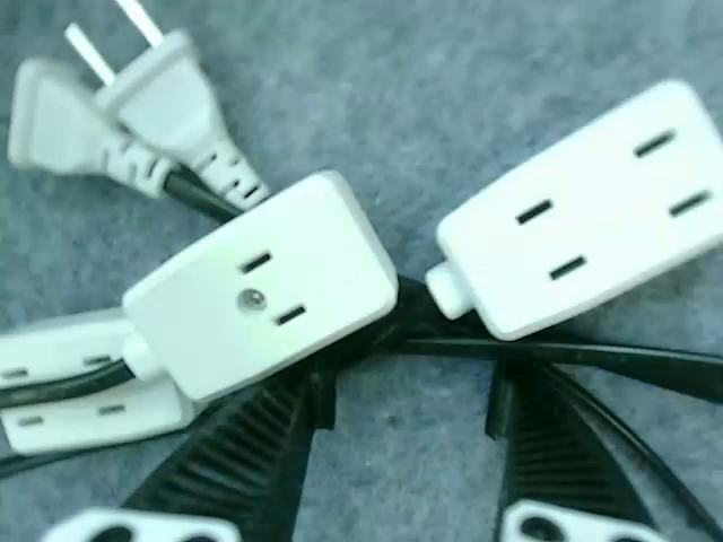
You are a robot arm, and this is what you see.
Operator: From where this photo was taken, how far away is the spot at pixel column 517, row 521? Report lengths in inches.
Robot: 2.9 inches
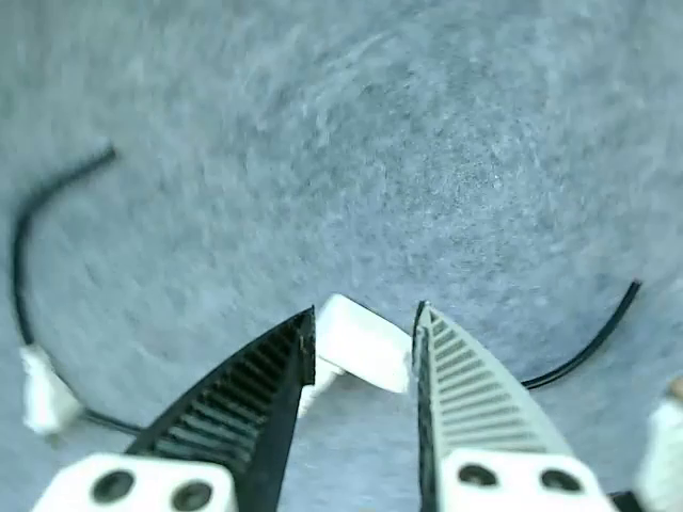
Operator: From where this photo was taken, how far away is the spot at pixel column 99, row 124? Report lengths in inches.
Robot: 8.0 inches
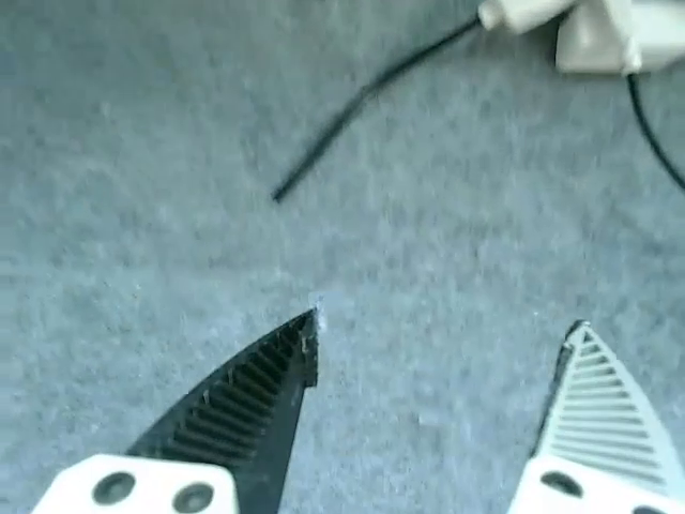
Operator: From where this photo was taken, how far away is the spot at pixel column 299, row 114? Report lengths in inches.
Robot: 9.3 inches
